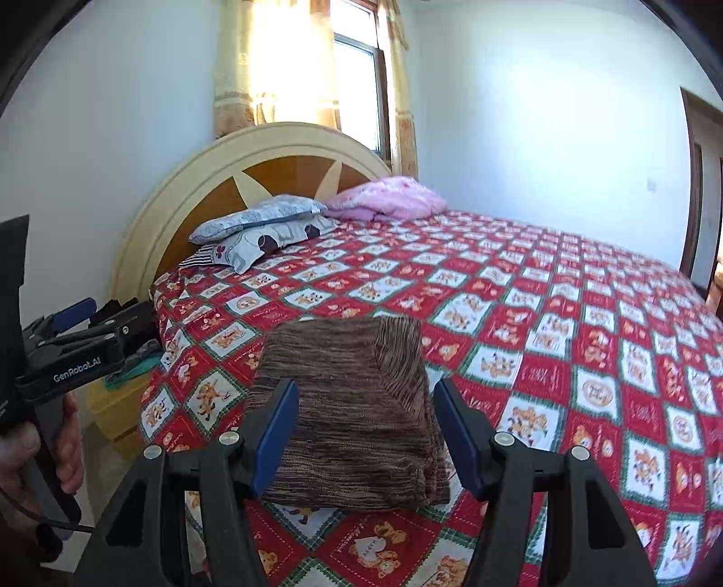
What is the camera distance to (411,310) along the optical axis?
0.506 m

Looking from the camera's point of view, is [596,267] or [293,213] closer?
[596,267]

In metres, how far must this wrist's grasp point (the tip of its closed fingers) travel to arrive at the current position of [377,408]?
0.160

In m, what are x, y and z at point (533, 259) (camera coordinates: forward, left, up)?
(0.747, -0.532, 0.160)

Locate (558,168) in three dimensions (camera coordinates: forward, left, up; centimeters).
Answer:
(156.1, -151.5, 111.0)

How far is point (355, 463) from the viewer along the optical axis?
0.233 meters

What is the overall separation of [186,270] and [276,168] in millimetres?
672

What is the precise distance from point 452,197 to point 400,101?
966 mm

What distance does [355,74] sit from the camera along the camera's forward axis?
4.634 ft

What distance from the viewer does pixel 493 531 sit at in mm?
43

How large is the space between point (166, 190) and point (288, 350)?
98.2 centimetres

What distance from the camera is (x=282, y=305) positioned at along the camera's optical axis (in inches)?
21.29

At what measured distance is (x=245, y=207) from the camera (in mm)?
1112

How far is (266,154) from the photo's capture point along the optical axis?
1.092 m

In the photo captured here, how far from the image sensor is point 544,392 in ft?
0.969

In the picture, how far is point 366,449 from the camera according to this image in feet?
0.792

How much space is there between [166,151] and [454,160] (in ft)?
6.979

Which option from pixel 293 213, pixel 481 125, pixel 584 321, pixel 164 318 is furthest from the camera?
pixel 481 125

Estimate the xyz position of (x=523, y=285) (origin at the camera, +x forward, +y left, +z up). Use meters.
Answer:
(0.600, -0.392, 0.062)

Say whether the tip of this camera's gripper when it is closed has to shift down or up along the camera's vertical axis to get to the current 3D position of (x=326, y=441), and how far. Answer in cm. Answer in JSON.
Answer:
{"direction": "down", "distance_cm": 9.3}

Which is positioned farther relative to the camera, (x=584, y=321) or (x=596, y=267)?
(x=596, y=267)

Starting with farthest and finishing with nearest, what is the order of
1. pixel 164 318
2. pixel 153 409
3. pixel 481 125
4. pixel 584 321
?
pixel 481 125 > pixel 164 318 > pixel 584 321 > pixel 153 409

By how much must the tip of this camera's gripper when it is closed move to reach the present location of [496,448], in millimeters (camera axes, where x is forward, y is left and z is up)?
(-57, -40, -6)

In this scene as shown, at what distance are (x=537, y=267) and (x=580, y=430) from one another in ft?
1.973

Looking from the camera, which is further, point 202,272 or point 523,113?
point 523,113

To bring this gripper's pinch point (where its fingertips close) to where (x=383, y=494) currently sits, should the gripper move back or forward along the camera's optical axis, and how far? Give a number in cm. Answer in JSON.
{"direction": "forward", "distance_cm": 7.7}

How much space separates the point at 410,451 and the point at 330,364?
0.142m
